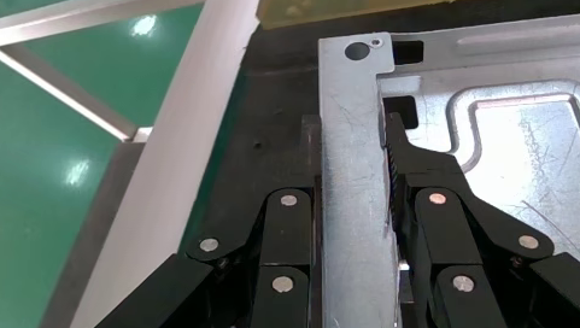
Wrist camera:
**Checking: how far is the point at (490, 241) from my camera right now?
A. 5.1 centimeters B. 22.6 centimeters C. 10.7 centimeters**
C

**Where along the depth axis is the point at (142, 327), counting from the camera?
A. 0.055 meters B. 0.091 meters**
B

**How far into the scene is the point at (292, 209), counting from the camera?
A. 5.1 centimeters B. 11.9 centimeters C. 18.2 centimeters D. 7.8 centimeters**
B

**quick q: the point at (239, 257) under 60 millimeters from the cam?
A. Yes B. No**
B

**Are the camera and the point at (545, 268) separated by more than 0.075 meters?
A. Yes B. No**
A

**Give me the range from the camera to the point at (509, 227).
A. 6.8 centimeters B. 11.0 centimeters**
B

